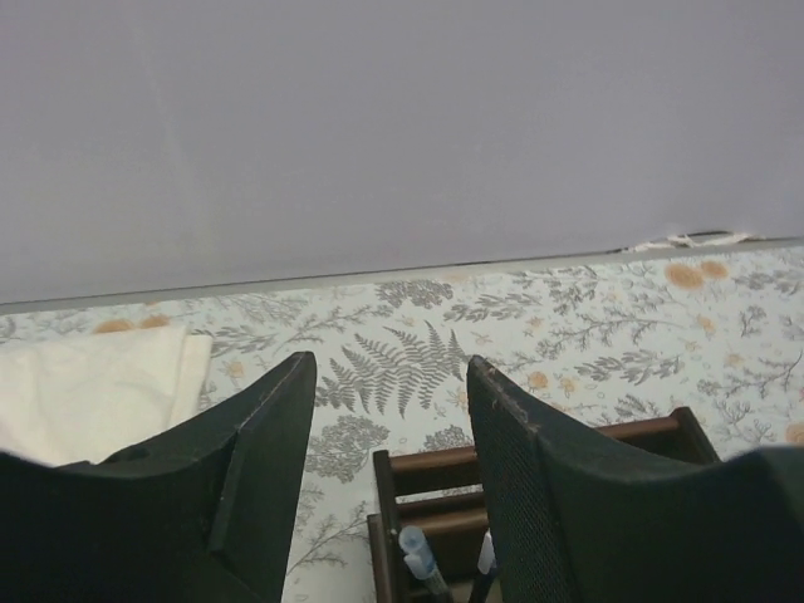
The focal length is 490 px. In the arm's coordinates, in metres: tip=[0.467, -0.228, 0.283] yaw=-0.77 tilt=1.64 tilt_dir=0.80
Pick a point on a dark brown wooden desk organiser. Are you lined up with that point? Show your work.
Dark brown wooden desk organiser: pixel (454, 521)
Where the gripper would land if lowered straight down: (378, 520)
Error right in the picture ≈ 0.038 m
Error up in the picture ≈ 0.002 m
Picture right, in the arm's axes = (cos(yaw), sin(yaw)) = (cos(-0.77), sin(-0.77)) = (0.718, -0.696)
Picture up, in the arm's axes = (-sin(yaw), cos(yaw)) = (0.696, 0.718)
Move = error right × picture right + error up × picture up = 0.038 × (0.718, -0.696) + 0.002 × (0.696, 0.718) = (0.029, -0.025) m
Target = tip + move = (0.467, -0.228) + (0.029, -0.025) = (0.496, -0.253) m
Distance to move = √(0.029² + (-0.025)²) = 0.038 m
Lined up (within 0.02 m)? 0.038 ≥ 0.02, so no
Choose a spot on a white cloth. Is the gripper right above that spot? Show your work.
White cloth: pixel (82, 398)
Where the gripper would land if lowered straight down: (378, 520)
Error right in the picture ≈ -0.249 m
Error up in the picture ≈ 0.133 m
Picture right, in the arm's axes = (cos(yaw), sin(yaw)) = (cos(-0.77), sin(-0.77)) = (0.718, -0.696)
Picture up, in the arm's axes = (-sin(yaw), cos(yaw)) = (0.696, 0.718)
Move = error right × picture right + error up × picture up = -0.249 × (0.718, -0.696) + 0.133 × (0.696, 0.718) = (-0.086, 0.269) m
Target = tip + move = (0.467, -0.228) + (-0.086, 0.269) = (0.381, 0.041) m
Distance to move = √((-0.086)² + 0.269²) = 0.282 m
Lined up (within 0.02 m)? 0.282 ≥ 0.02, so no
